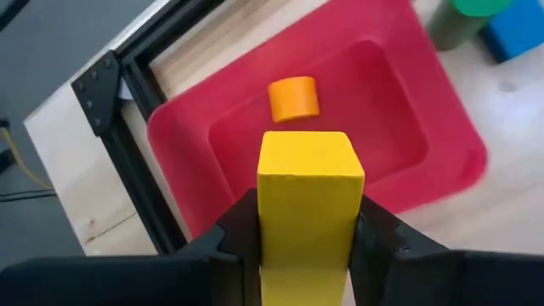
Estimate depth: point x=438, y=160.
Answer: 20.2 cm
Estimate how far from the lens point x=120, y=229 is.
Answer: 29.7 cm
How much further from the camera does point x=416, y=164 appear to be than point x=329, y=148?
Answer: 11.8 cm
